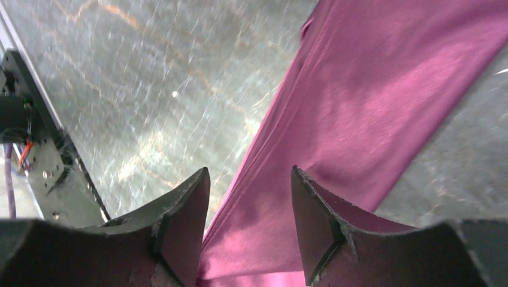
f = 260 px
Prompt: Current distance from fingertips to the cloth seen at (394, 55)? Roughly is fine.
Response: ~10 cm

